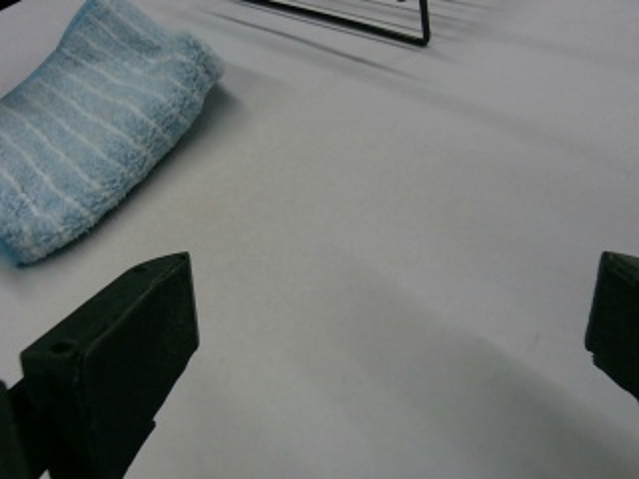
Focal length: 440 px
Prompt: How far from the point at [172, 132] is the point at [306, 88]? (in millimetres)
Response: 79

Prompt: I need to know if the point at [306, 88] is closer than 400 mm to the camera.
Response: yes

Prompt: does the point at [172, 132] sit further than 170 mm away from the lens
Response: yes

